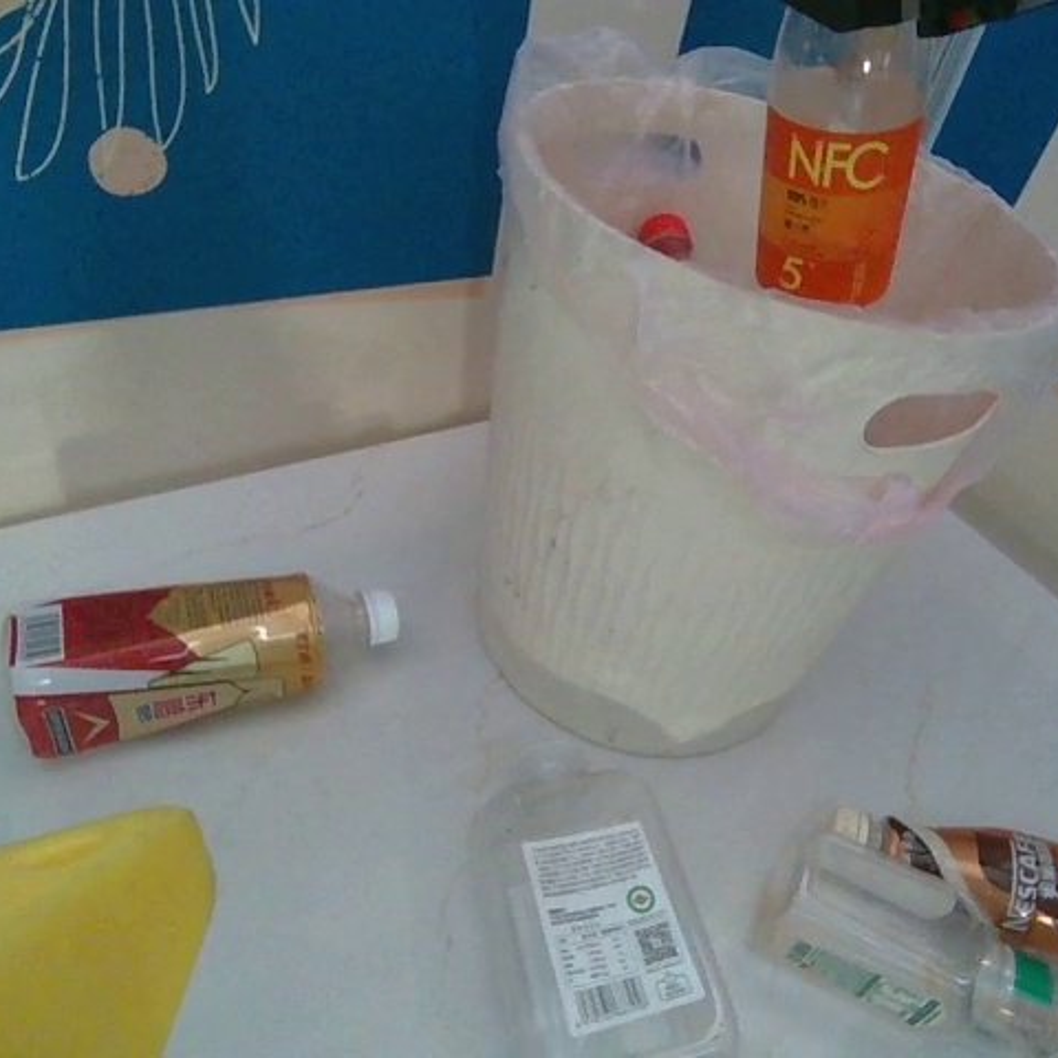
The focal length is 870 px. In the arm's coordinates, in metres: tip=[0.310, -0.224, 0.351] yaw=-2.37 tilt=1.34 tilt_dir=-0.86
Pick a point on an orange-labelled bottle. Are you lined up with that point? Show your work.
Orange-labelled bottle: at (838, 166)
Where the gripper would land, going straight down: below the image
Offset right in the image ≈ 0.071 m
Offset up in the image ≈ 0.263 m
Image right, in the arm's axes = (cos(yaw), sin(yaw)) = (cos(-2.37), sin(-2.37)) = (-0.717, -0.697)
Image up, in the arm's axes = (-sin(yaw), cos(yaw)) = (0.697, -0.717)
Move = offset right * image right + offset up * image up = 0.071 * (-0.717, -0.697) + 0.263 * (0.697, -0.717) = (0.132, -0.238) m
Target = tip + move = (0.310, -0.224) + (0.132, -0.238) = (0.442, -0.462) m
Length of the move = sqrt(0.132^2 + (-0.238)^2) = 0.272 m
Lined up (within 0.02 m)? 0.272 >= 0.02, so no
